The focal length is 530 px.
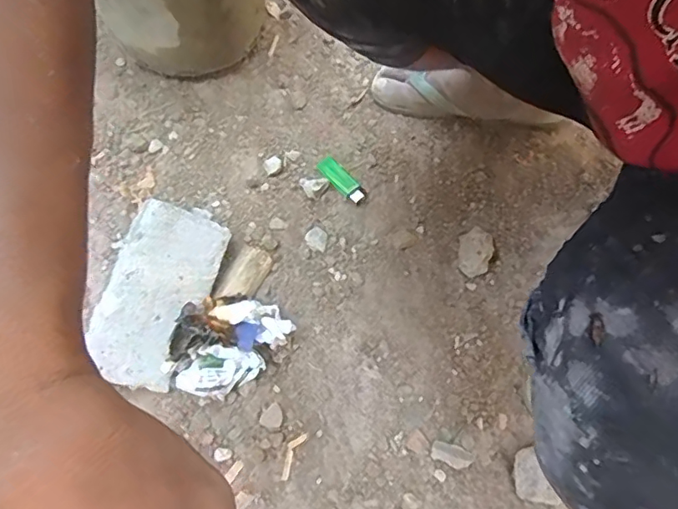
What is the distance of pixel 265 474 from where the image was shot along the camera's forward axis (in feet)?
1.904

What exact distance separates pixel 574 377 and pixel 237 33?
66.3 centimetres

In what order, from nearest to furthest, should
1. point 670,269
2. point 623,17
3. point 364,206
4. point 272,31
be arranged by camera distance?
1. point 670,269
2. point 623,17
3. point 364,206
4. point 272,31

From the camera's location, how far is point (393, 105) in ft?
2.396

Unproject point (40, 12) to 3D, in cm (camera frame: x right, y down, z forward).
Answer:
(-10.9, -8.9, 19.8)

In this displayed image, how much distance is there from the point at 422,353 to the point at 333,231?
18.4cm

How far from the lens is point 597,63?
0.311m

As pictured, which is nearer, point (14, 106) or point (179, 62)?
point (14, 106)

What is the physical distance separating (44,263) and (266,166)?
0.546m

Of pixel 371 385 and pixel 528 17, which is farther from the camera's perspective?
pixel 371 385

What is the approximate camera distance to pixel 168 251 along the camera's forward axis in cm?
60.8

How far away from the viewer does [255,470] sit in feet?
1.911

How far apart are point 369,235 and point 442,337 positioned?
15.3cm

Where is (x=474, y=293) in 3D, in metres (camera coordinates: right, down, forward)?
(0.162, 0.046, 0.628)

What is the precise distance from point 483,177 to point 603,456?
53.2 cm

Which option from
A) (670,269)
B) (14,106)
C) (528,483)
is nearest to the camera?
(14,106)

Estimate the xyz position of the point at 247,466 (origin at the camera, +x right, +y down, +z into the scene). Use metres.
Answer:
(-0.096, 0.226, 0.584)

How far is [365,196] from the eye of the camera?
68.5cm

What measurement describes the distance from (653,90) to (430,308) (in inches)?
14.88

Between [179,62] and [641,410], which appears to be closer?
[641,410]

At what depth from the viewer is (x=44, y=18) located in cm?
19.9

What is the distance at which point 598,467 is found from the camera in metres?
0.207

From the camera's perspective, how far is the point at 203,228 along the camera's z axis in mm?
627
